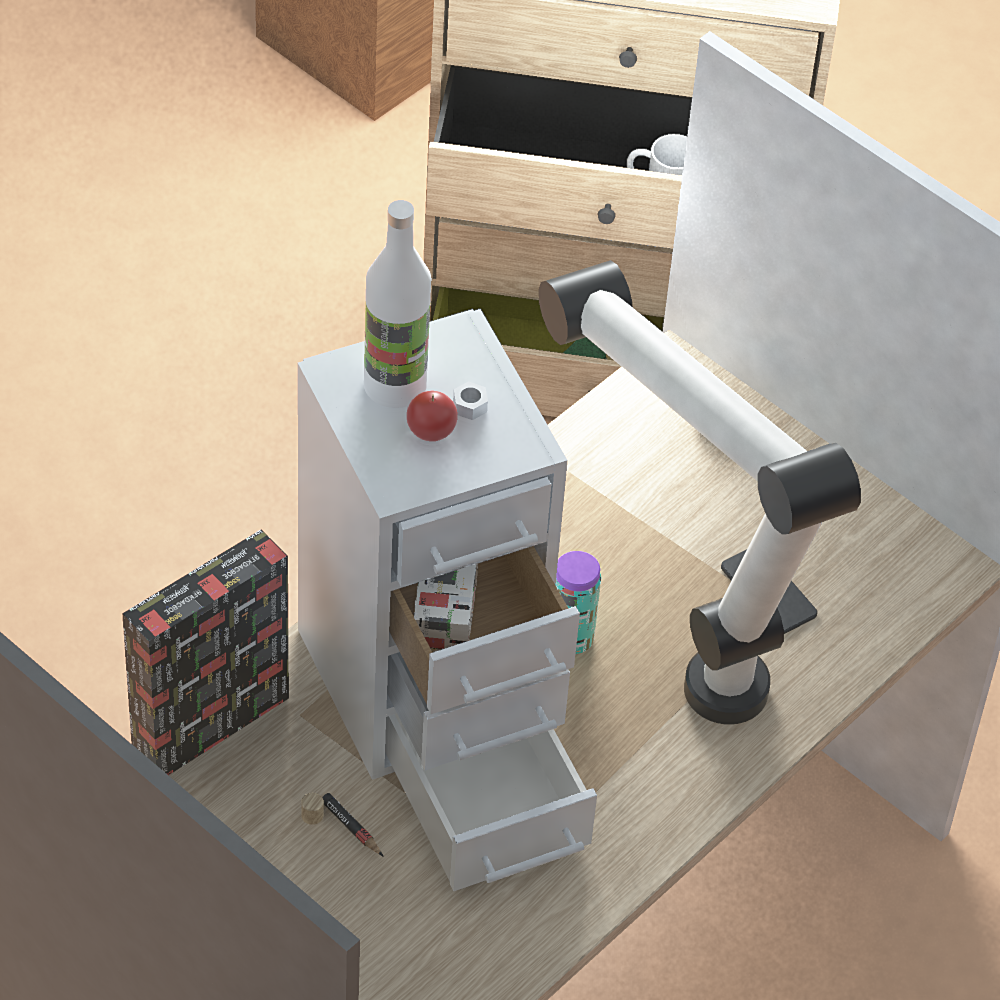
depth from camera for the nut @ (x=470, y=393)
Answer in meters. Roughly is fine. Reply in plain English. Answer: I'd say 3.9m.
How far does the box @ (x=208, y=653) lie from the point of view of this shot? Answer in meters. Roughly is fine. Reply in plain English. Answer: Roughly 4.1m from the viewpoint.
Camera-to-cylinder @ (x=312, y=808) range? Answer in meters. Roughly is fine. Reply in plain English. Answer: Looks like 4.2m.
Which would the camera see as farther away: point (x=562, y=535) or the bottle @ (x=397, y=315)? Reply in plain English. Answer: Point (x=562, y=535) is farther.
